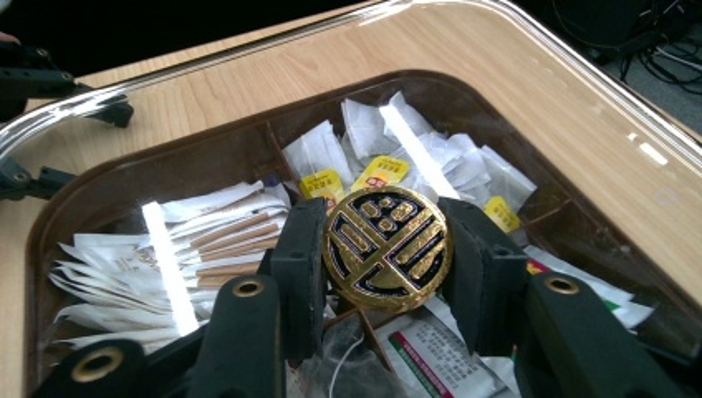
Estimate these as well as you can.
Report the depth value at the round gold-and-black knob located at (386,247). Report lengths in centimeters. Approximately 8.6 cm.
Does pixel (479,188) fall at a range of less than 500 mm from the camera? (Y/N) Y
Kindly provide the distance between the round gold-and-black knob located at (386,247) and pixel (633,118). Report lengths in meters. Looks like 0.332 m.
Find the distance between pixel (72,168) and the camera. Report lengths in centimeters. That's 27.2 cm.
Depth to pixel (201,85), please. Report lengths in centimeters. Approximately 32.7 cm.
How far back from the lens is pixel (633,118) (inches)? 12.1 in from the camera.
